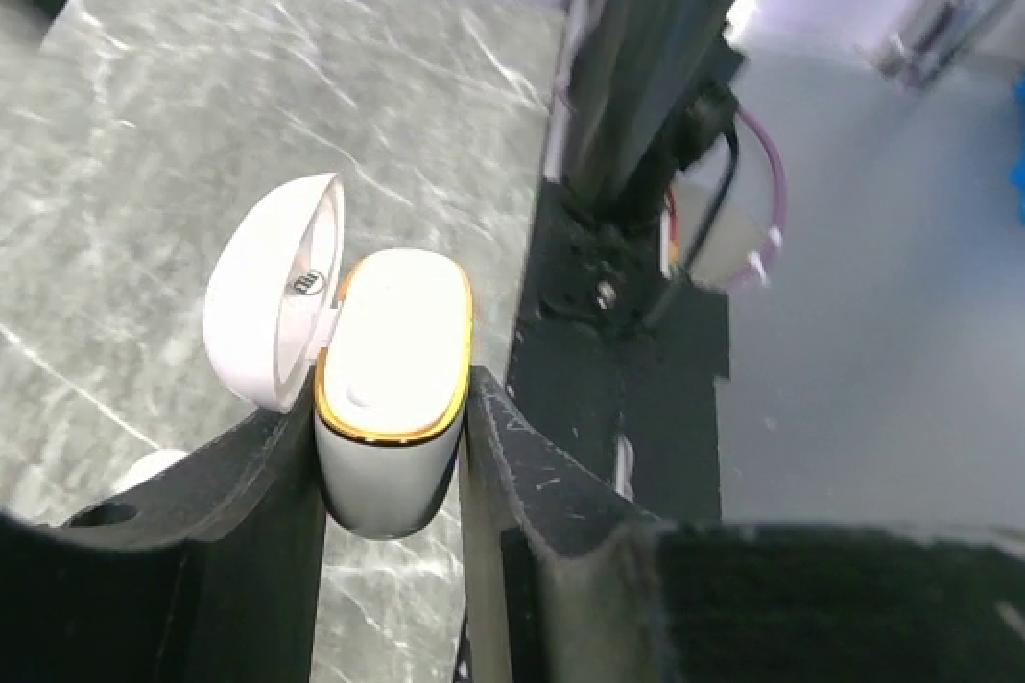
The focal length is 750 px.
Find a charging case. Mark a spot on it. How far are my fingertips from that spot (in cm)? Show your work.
Where the fingertips would meet: pixel (399, 380), depth ≈ 14.9 cm
Charging case: pixel (386, 348), depth ≈ 11.7 cm
Forward = object depth - fingertip depth = 11.7 - 14.9 = -3.2 cm
Right of the fingertips ≈ -0.1 cm
Down from the fingertips ≈ -0.9 cm
Straight-line distance = √(forward² + right² + down²) = √((-3.2)² + (-0.1)² + (-0.9)²) = 3.3 cm
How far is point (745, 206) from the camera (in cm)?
51.8
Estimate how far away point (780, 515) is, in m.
0.375
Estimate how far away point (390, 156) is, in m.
0.513
